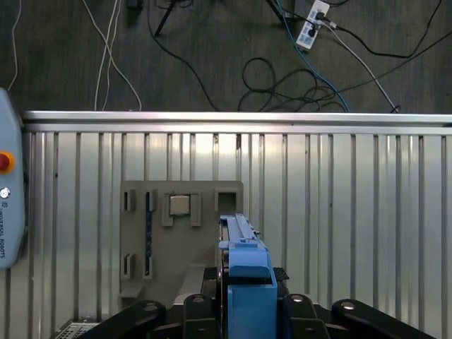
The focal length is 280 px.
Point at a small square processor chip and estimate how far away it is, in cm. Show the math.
Pixel: (181, 205)
Endpoints: (169, 205), (189, 205)
Size in the image = 189 - 169 = 20 px
Physical size ≈ 3.3 cm
Distance from the camera = focal length * physical size / size in the image = 280 * 3.3 / 20 = 46.2 cm
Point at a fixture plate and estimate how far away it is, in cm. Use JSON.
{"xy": [142, 283], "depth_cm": 47.3}
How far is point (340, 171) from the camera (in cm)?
48.6
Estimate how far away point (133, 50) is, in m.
1.337
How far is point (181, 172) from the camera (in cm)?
48.6
